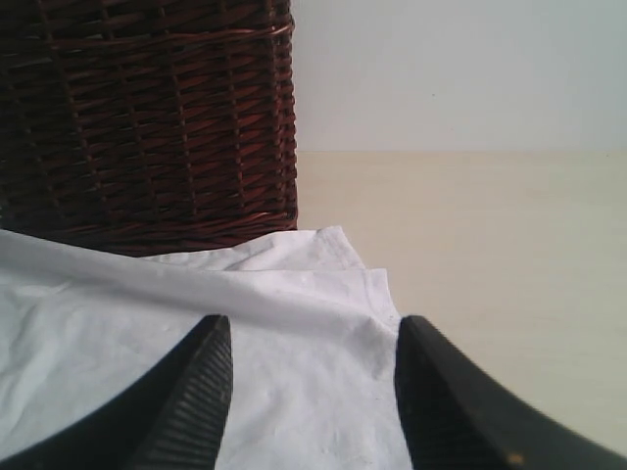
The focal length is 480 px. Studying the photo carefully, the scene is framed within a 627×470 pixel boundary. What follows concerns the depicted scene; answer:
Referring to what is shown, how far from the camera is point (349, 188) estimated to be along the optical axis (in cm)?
57.8

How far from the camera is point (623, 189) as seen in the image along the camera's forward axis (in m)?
0.558

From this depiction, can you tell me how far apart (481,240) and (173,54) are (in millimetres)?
328

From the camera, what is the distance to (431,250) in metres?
0.466

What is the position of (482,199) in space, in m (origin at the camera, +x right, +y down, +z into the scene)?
(0.192, -0.019, 0.547)

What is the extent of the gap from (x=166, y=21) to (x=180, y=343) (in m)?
0.324

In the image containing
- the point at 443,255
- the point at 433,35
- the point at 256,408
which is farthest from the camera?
the point at 433,35

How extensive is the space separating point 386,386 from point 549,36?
18.22 inches

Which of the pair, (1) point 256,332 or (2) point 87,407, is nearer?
(2) point 87,407

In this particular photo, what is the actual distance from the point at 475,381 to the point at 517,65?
1.939 ft

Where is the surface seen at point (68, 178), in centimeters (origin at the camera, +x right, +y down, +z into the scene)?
(-21.2, -3.2, 42.3)

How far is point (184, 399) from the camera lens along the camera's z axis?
8.1cm

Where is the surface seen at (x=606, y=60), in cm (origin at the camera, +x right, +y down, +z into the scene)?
(35.0, -18.5, 57.9)

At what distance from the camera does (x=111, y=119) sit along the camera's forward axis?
1.306ft

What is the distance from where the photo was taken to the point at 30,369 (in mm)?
351

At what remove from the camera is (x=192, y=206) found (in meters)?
0.451

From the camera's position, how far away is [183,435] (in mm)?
80

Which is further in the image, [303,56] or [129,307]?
[303,56]

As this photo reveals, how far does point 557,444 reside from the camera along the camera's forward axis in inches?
2.64

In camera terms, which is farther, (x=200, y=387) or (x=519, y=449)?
(x=200, y=387)

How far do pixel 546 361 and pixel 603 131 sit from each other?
410 mm

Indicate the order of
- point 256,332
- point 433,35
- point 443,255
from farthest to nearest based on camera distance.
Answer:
point 433,35
point 443,255
point 256,332

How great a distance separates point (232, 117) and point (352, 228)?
6.84 inches
